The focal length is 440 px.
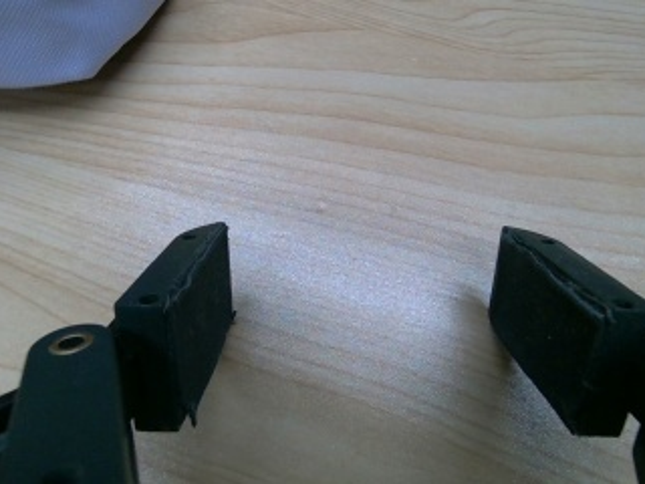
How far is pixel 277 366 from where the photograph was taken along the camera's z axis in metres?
0.098

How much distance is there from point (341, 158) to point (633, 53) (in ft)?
0.368

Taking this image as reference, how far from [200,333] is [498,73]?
127 millimetres

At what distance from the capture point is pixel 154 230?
115 millimetres

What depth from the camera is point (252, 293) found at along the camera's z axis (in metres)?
0.106

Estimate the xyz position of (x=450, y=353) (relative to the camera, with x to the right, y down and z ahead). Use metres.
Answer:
(0.029, 0.025, 0.099)

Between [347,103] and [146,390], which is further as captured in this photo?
[347,103]

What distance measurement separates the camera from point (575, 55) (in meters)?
0.149

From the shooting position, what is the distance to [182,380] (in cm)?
6.6

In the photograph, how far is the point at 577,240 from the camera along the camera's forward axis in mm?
113

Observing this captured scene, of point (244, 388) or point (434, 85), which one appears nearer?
point (244, 388)

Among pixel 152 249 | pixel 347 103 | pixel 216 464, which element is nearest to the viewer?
pixel 216 464

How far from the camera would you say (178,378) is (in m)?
0.065

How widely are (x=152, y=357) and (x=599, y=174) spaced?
126 mm

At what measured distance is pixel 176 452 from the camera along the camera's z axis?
89 mm

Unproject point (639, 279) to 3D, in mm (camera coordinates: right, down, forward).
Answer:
(79, 9, 108)

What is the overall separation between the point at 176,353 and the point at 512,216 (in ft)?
0.304

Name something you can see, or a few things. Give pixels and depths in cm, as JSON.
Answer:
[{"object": "table", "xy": [404, 130], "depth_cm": 13.2}, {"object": "case", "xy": [11, 39], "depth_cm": 12.2}]
